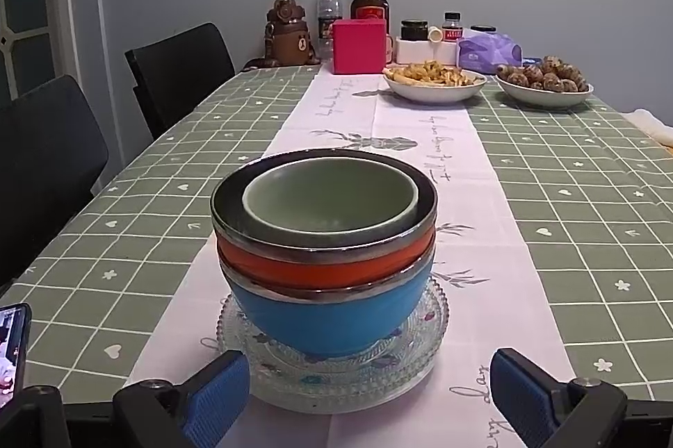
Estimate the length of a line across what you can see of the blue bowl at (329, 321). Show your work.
Real span ≈ 10.1 cm
Opposite edges: (241, 308), (418, 300)
Apparent span = √((418 - 241)² + (308 - 300)²) = 177 px
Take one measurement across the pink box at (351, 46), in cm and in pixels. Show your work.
Real span ≈ 11.8 cm
Opposite edges: (333, 47), (386, 46)
Apparent span = √((386 - 333)² + (47 - 46)²) = 53 px
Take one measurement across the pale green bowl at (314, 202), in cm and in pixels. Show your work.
Real span ≈ 10.0 cm
Opposite edges: (243, 205), (417, 197)
Apparent span = √((417 - 243)² + (205 - 197)²) = 174 px
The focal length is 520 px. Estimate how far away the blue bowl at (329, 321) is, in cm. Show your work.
Distance from the camera = focal length × real span / apparent span = 520 × 10.1 / 177 = 29.7 cm
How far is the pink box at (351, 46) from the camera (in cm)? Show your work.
Distance from the camera = focal length × real span / apparent span = 520 × 11.8 / 53 = 115.8 cm
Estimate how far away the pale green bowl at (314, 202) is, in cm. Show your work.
Distance from the camera = focal length × real span / apparent span = 520 × 10.0 / 174 = 29.9 cm
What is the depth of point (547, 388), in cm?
11.2
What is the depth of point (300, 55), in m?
1.232
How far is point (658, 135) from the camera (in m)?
1.152
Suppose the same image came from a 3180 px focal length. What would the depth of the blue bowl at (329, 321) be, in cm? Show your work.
Distance from the camera = focal length × real span / apparent span = 3180 × 10.1 / 177 = 181.5 cm
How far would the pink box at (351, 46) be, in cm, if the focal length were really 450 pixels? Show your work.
Distance from the camera = focal length × real span / apparent span = 450 × 11.8 / 53 = 100.2 cm
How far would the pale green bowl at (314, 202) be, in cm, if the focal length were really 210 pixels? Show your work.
Distance from the camera = focal length × real span / apparent span = 210 × 10.0 / 174 = 12.1 cm
